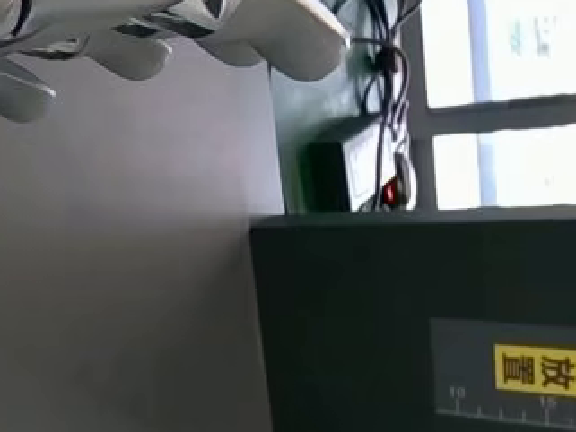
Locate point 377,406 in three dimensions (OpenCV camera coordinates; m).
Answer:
(0.040, 0.087, 0.365)

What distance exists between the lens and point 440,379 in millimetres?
351

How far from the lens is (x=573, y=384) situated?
0.330 m

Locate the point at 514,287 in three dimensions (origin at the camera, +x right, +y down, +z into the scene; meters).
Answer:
(0.088, 0.029, 0.333)

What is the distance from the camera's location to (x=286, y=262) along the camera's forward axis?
37.4 cm

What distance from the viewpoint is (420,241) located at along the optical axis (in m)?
0.347

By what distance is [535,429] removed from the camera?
33.9 cm

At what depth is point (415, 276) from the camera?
0.350 metres

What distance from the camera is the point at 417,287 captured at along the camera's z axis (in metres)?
0.350

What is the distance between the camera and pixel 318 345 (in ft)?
1.222

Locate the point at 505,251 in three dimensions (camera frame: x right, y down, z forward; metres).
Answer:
(0.085, 0.015, 0.333)

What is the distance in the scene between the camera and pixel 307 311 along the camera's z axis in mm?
372
